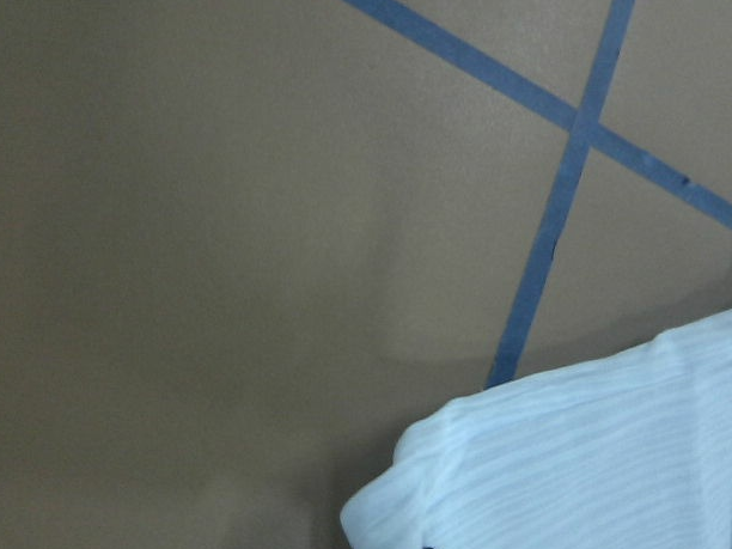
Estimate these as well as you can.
Input: camera to the surface at (642, 345) distance pls
Output: approx. 8.5in
Input: camera to the surface at (354, 110) distance pls
Output: approx. 7.4in
Input: camera to the surface at (696, 439) distance pls
Output: approx. 8.7in
Input: camera to the surface at (23, 256) distance pls
Output: approx. 6.2in
Input: camera to the surface at (311, 312) distance pls
Output: approx. 7.1in
Input: camera to the surface at (80, 487) distance pls
Output: approx. 6.3in
Input: In the actual world, the surface at (23, 256) is how far from the surface at (696, 439)?
Output: approx. 9.8in
